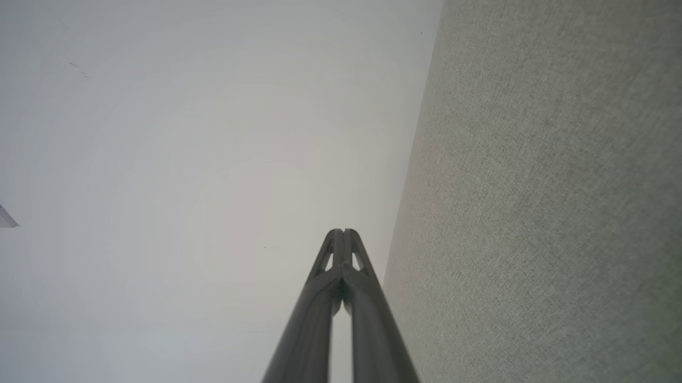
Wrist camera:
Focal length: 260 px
Check whether the distance from the camera to the point at (614, 171) exceeds 16 centimetres. (Y/N) -> N
How distant is the point at (534, 127) from the point at (501, 205)? -> 5.3 centimetres
Estimate how far from the lens the point at (501, 205) is. -> 17.2 centimetres
